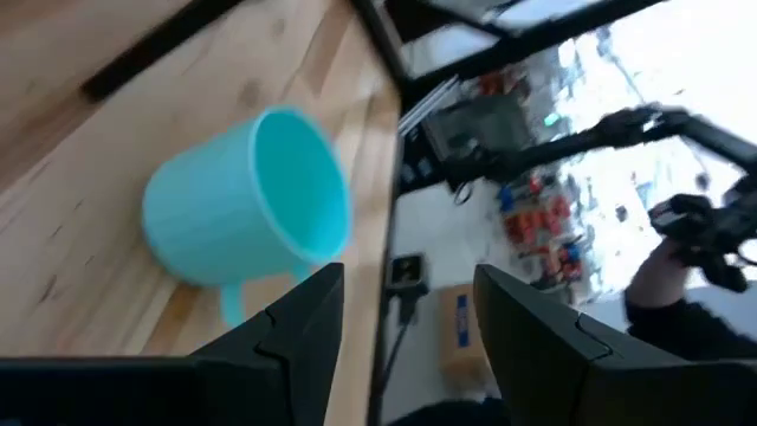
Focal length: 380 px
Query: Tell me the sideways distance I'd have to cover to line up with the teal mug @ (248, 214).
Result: The lateral move that lines the hand up with the teal mug @ (248, 214) is 2.8 inches to the left.
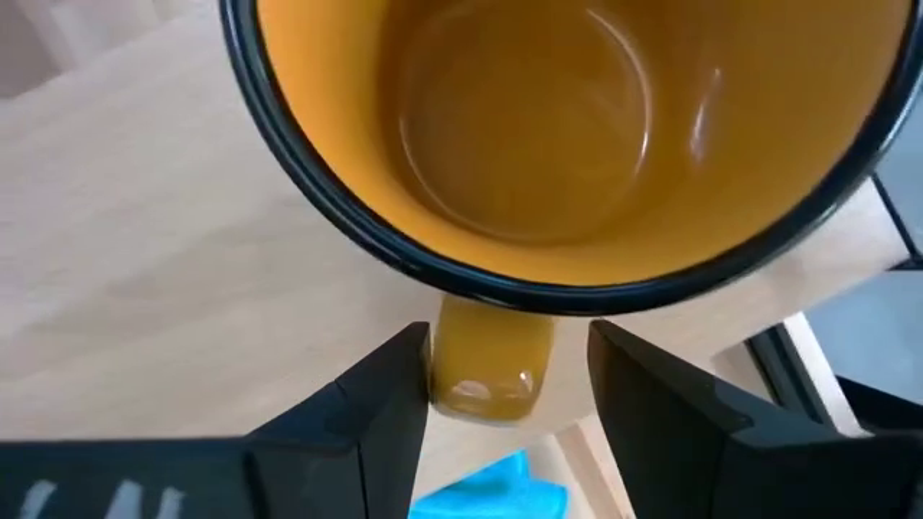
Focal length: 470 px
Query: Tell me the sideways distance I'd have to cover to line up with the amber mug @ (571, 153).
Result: The lateral move that lines the hand up with the amber mug @ (571, 153) is 0.8 inches to the right.
